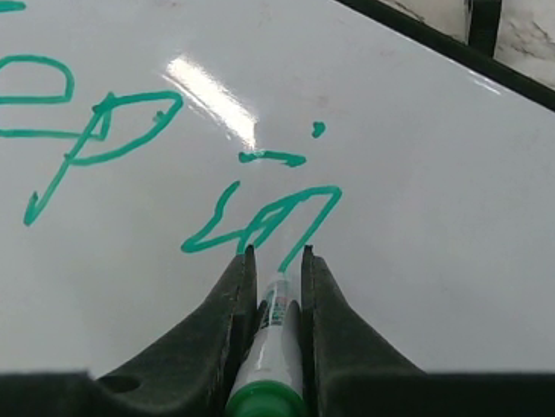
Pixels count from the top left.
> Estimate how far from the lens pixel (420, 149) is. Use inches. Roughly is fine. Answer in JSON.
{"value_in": 7}
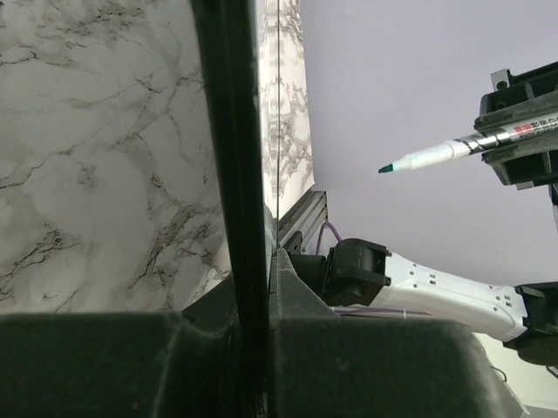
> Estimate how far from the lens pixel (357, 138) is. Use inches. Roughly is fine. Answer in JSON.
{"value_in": 28}
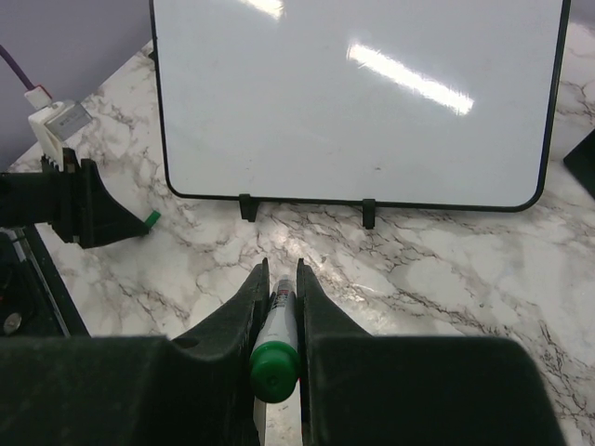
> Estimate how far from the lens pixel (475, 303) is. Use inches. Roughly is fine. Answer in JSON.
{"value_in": 14}
